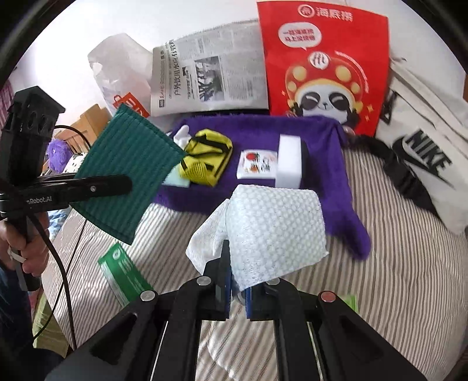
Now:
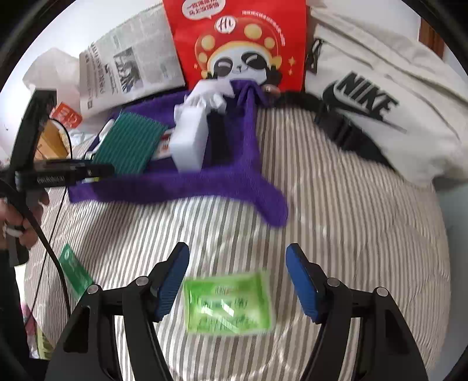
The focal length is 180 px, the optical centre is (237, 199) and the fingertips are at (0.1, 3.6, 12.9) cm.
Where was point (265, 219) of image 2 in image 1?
[353, 250]
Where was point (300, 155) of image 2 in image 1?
[374, 197]
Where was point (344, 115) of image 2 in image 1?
[410, 167]
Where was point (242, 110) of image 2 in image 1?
[326, 147]
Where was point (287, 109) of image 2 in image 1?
[360, 152]
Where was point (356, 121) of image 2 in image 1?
[418, 173]
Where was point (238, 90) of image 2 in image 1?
[322, 126]
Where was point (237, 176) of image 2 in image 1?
[335, 209]
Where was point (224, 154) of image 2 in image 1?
[314, 186]
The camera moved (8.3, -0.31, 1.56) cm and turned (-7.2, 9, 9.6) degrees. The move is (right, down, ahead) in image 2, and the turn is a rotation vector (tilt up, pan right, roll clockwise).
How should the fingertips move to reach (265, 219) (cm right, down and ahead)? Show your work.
Match in image 1: (353, 250)
Lens distortion: too large to triangulate
Depth by eye ≈ 17.9 cm
Right of the camera = (x - centre x) · depth / focal length = (265 - 237) · 17.9 / 180 = 2.8 cm
Down from the camera = (y - centre y) · depth / focal length = (219 - 199) · 17.9 / 180 = 2.0 cm
Offset = (right, down, depth) - fingertips = (2.8, 2.0, 17.9) - (0.1, 3.6, 12.9) = (2.7, -1.6, 5.0) cm
Between the fingers? no
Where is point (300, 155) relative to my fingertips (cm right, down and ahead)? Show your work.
Match in image 1: (374, 197)
Lens distortion: too large to triangulate
Depth by eye ≈ 22.5 cm
Right of the camera ≈ 8.4 cm
Down from the camera ≈ -5.9 cm
Offset = (right, down, depth) - fingertips = (8.4, -5.9, 22.5) - (0.1, 3.6, 12.9) = (8.3, -9.5, 9.6) cm
Between the fingers? no
